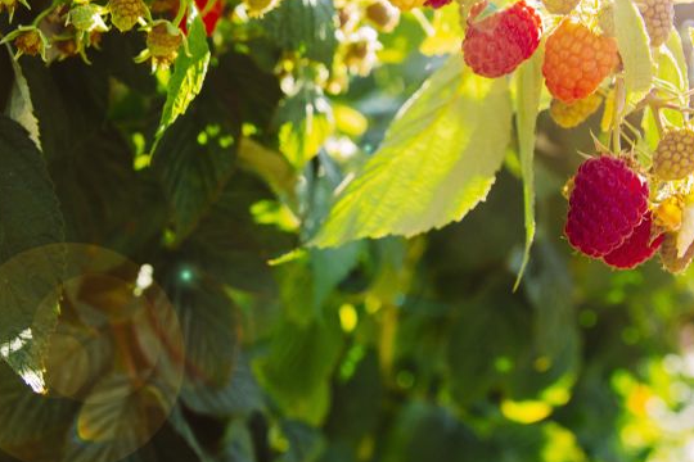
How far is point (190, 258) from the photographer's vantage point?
2.88 ft

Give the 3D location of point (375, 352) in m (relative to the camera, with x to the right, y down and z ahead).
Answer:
(0.04, 0.18, 1.60)

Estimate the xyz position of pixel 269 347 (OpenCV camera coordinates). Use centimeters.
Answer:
(-9, 13, 126)

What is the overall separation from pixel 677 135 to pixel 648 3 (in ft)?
0.21

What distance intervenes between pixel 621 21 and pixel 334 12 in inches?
11.8

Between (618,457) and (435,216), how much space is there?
1771mm

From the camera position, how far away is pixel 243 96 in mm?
764

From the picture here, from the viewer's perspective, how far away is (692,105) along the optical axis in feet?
1.72

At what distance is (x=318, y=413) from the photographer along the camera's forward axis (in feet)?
4.46

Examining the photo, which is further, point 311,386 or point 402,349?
point 402,349

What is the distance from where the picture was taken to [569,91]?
20.5 inches

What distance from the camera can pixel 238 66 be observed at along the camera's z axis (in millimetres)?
770

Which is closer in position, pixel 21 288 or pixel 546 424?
pixel 21 288

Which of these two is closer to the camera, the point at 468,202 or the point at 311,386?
the point at 468,202

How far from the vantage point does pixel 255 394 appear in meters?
0.91

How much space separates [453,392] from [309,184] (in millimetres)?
795

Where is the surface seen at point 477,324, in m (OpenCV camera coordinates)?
(0.18, 0.13, 1.51)

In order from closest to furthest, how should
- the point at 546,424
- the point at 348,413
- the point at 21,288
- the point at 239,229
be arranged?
the point at 21,288 < the point at 239,229 < the point at 348,413 < the point at 546,424

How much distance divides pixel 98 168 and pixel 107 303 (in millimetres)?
110

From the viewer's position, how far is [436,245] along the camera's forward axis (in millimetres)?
1463

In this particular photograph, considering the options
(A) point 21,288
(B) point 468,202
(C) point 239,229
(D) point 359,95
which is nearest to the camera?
(A) point 21,288

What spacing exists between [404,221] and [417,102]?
0.23 feet

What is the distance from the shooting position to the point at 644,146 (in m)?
0.56
